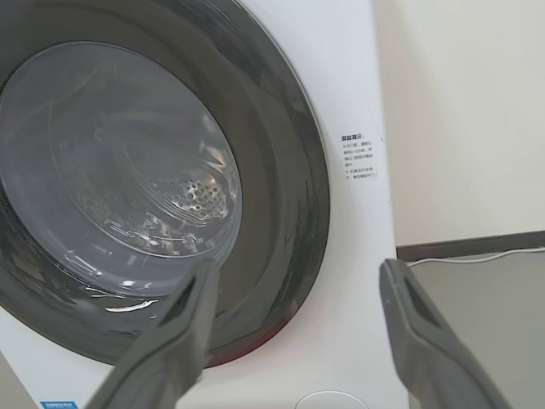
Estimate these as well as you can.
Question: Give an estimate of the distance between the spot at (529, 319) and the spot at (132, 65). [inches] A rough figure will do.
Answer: That's roughly 32 in.

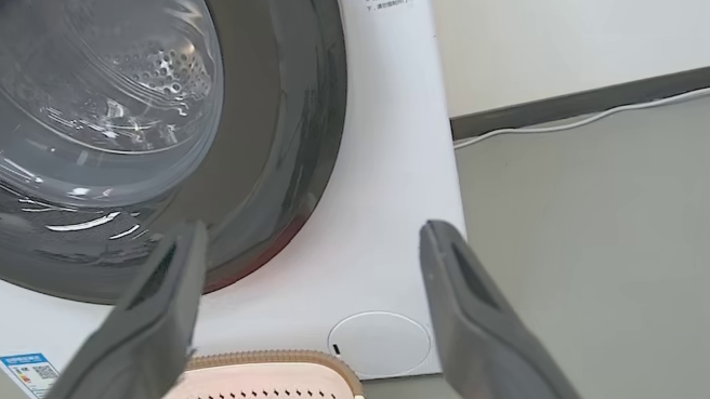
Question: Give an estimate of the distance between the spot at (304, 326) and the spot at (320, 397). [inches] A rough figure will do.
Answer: That's roughly 3 in.

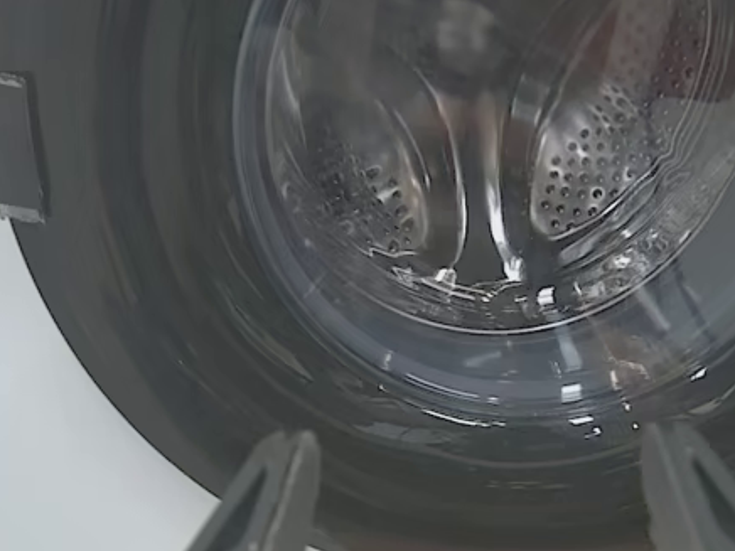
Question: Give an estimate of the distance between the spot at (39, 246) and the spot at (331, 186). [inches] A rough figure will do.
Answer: That's roughly 6 in.

